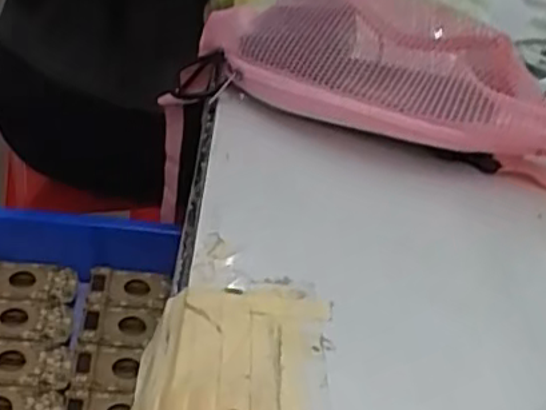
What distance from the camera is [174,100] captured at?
0.748 m

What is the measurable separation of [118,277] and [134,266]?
20 mm

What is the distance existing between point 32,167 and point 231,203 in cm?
60.7

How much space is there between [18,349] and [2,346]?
0.016 metres

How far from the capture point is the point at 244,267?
0.408 meters

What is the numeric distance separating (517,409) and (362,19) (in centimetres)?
33.3

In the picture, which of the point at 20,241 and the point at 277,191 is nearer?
the point at 277,191

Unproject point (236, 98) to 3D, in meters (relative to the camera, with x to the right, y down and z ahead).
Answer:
(-0.028, -0.082, 0.578)

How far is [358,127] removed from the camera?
21.41 inches

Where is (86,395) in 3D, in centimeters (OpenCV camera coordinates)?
(-15.0, 15.4, 59.0)

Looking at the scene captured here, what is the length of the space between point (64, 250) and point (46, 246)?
1.8cm

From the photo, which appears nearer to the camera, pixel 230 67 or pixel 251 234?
pixel 251 234

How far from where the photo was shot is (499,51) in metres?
0.558

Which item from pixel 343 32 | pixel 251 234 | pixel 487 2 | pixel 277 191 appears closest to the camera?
pixel 251 234

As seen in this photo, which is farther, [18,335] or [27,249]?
[27,249]

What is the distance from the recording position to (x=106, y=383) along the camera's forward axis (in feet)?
1.972

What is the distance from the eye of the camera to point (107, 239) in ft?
2.293

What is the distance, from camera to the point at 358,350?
1.229ft

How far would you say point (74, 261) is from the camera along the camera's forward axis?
70.8 cm

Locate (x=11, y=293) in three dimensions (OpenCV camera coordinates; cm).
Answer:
(-23.9, 8.1, 66.5)

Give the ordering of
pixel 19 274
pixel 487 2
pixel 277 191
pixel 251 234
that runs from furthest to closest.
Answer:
pixel 487 2, pixel 19 274, pixel 277 191, pixel 251 234

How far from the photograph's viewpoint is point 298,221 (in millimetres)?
459

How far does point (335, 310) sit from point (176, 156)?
44.0cm
